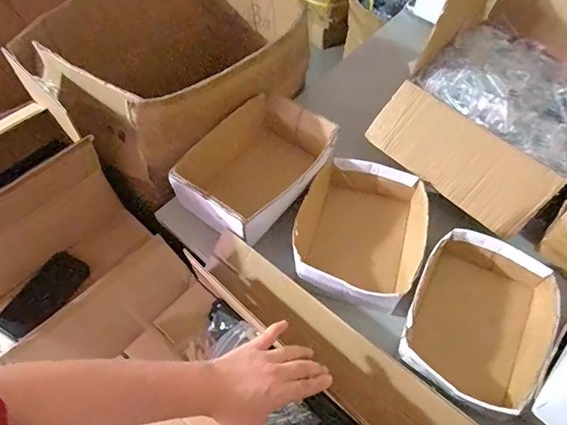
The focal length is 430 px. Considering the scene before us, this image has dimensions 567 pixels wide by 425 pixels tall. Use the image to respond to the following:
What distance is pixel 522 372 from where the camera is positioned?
1.969 ft

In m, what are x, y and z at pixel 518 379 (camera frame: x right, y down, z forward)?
(0.323, 0.231, 0.593)

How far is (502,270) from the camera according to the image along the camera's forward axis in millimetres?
677

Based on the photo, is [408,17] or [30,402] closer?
[30,402]

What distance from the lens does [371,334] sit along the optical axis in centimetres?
66.0

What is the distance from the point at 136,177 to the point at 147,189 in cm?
3.5

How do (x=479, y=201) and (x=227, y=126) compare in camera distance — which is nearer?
(x=479, y=201)

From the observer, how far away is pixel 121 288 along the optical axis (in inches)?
27.64

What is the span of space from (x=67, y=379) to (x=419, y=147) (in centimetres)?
61.6

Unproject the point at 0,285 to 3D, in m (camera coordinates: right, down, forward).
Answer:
(-0.499, 0.129, 0.738)

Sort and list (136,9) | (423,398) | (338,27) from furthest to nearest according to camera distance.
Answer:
(338,27)
(136,9)
(423,398)

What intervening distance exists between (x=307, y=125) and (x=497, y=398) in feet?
1.76

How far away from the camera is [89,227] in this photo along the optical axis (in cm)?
79.4

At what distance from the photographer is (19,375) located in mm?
375

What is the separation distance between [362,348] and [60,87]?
705mm

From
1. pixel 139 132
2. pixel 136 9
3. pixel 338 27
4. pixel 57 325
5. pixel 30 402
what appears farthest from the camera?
pixel 338 27

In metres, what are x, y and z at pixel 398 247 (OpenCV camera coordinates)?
(0.194, 0.059, 0.727)

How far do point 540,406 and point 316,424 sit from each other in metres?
0.27

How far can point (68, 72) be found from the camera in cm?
78.3

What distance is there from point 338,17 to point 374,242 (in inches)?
68.98

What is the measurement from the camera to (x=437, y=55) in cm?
80.6

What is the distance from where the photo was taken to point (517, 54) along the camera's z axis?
0.80 metres

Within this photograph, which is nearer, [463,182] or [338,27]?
[463,182]
